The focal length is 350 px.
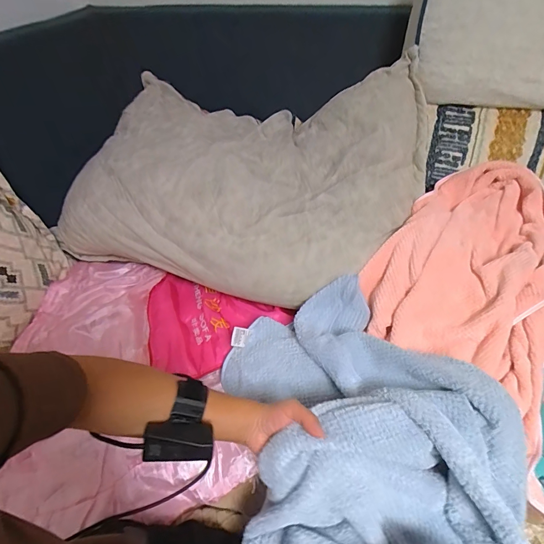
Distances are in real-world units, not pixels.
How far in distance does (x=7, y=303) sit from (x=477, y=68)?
0.973 meters

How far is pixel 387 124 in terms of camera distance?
2.051 feet

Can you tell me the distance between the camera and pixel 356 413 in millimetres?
381

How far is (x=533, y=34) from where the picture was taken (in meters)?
0.572

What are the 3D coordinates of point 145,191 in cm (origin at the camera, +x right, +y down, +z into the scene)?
(-24.6, -15.8, 67.6)

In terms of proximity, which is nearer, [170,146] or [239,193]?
[239,193]

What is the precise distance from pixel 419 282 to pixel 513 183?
30.6 cm

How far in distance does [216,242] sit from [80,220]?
337mm

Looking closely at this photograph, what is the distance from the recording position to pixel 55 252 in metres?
0.786

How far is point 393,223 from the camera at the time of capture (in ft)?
2.013

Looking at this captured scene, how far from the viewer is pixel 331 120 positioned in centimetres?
69.0

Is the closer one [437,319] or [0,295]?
[437,319]

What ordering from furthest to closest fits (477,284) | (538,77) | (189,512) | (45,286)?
(45,286)
(538,77)
(477,284)
(189,512)

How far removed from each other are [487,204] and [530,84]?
0.223 metres

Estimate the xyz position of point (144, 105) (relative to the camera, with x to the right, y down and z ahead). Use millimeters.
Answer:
(-312, -406, 844)

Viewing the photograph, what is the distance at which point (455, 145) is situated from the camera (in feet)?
2.300

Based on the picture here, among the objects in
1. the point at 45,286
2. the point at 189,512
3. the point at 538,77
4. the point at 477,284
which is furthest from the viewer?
the point at 45,286

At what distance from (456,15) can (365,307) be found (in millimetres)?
538

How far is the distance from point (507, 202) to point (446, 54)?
0.980ft

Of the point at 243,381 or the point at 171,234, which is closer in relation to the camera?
the point at 243,381

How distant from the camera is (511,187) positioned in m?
0.656

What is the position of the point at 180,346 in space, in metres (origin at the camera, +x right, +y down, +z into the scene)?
(-0.166, 0.135, 0.627)

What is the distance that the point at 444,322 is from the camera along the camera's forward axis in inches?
21.54
